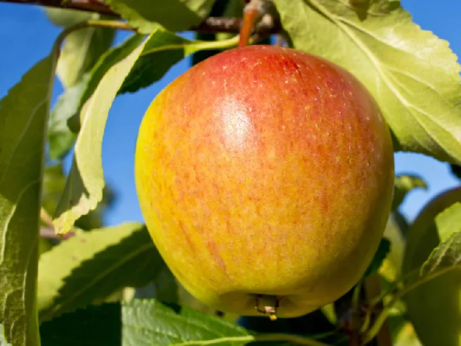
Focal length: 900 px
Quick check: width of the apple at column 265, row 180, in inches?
2.8 in
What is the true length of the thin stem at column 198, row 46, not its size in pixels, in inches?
1.2 in
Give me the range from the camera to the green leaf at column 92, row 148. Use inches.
9.9 in
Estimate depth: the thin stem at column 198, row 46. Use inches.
11.1 in
